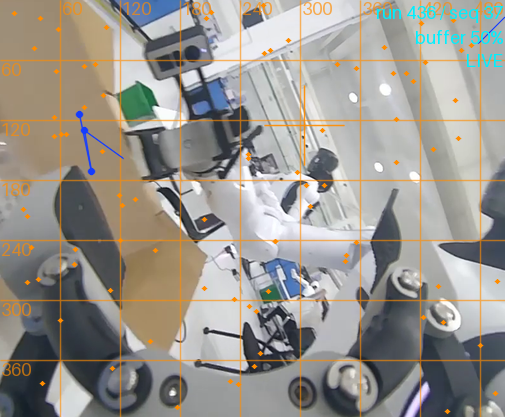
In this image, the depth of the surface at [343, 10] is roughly 4683 mm.
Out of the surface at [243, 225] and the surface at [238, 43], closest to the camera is the surface at [243, 225].
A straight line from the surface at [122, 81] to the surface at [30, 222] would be 3558 mm long.
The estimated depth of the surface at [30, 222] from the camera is 77 mm.
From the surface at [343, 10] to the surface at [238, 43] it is 1783 mm.
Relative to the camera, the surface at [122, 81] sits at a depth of 3079 mm.
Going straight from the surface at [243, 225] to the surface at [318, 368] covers 472 mm.
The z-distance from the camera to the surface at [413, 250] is 95 mm.
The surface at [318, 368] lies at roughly 67 mm from the camera.
